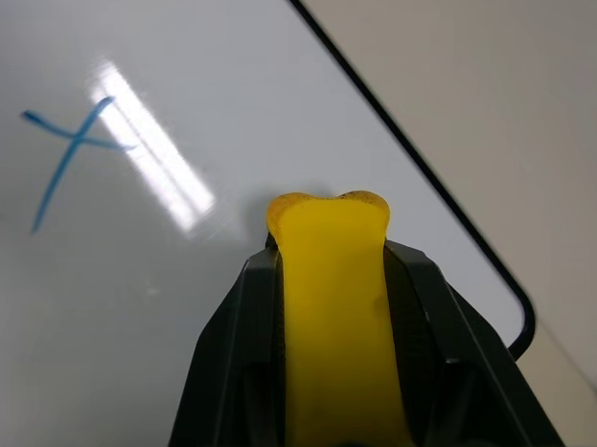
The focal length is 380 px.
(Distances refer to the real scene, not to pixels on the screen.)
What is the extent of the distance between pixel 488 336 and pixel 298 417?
39 mm

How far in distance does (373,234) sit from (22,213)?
10.2cm

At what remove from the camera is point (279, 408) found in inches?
2.53

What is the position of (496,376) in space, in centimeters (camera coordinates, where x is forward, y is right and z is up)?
(6.1, 3.2, -2.5)

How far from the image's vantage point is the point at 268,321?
0.067m

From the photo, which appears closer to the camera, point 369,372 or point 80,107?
point 369,372

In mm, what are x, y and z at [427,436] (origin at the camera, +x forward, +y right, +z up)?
(66, 23, -38)

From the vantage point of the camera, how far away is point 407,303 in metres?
0.077

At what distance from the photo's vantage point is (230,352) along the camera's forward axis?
0.206 ft

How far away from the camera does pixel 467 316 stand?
6.9 centimetres

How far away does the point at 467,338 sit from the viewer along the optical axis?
0.065 m

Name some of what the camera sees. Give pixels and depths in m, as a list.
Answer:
- eraser (333, 309): 0.085 m
- cross (74, 147): 0.116 m

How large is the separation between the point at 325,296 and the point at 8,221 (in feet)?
0.312

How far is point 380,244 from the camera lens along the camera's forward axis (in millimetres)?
95

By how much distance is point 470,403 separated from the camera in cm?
6.3

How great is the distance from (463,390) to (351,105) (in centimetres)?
10.1

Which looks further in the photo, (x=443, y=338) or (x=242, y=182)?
(x=242, y=182)
